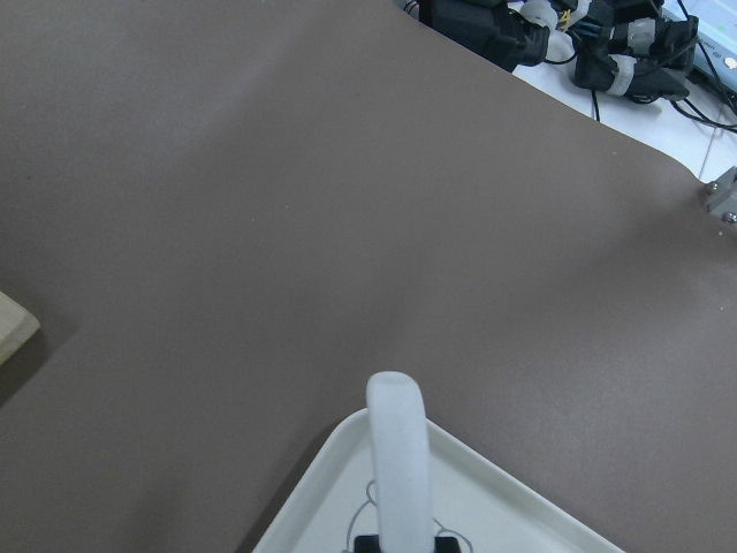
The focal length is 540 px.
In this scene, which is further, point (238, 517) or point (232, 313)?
point (232, 313)

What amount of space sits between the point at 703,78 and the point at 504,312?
0.501 metres

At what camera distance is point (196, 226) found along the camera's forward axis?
31.1 cm

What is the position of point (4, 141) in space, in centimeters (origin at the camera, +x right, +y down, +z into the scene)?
(-21.4, -8.1, 31.2)

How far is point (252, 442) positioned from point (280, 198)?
0.146 m

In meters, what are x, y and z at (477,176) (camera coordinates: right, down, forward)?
(0.074, -0.070, 0.367)

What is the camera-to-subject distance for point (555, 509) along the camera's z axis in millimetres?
269

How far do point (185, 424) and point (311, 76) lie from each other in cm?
24.9

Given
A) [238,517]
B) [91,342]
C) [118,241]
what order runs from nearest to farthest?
[238,517] → [91,342] → [118,241]

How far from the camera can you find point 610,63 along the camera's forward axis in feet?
1.863

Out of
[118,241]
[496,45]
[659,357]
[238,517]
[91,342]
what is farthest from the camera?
[496,45]

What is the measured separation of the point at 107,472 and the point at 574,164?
1.148 feet

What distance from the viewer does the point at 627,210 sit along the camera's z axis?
14.88 inches

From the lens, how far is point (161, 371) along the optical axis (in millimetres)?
272

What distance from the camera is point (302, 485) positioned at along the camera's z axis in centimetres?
24.8

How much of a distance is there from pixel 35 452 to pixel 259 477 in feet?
0.338

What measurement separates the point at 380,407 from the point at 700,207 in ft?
1.142

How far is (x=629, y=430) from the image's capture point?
305 millimetres

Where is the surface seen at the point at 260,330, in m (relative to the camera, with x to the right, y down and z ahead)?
(-0.059, 0.027, 0.291)

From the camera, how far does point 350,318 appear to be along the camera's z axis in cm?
30.4

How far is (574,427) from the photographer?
0.300 m

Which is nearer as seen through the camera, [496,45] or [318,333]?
[318,333]

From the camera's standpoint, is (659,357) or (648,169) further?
(648,169)
